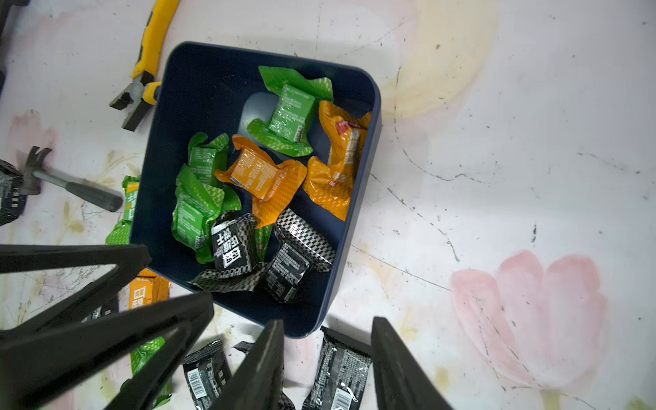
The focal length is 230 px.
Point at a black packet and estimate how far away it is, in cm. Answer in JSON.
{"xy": [341, 372], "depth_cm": 20.3}
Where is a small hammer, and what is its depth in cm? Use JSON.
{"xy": [67, 185], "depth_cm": 29.0}
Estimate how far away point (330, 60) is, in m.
0.221
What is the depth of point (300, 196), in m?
0.223
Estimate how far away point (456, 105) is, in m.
0.194
